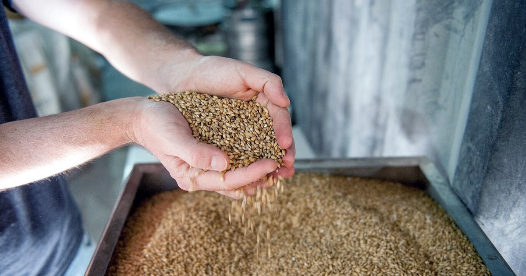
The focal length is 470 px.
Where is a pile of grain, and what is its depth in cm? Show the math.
Pixel: (229, 125)
Edge pixels: (148, 97), (284, 154)
Apparent size = √((284 - 148)² + (154 - 97)²) = 147 px
Physical size ≈ 15.5 cm
Distance from the camera = focal length · physical size / apparent size = 470 · 15.5 / 147 = 49.6 cm
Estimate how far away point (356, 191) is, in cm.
60.7
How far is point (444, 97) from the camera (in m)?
0.561
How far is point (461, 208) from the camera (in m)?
0.522
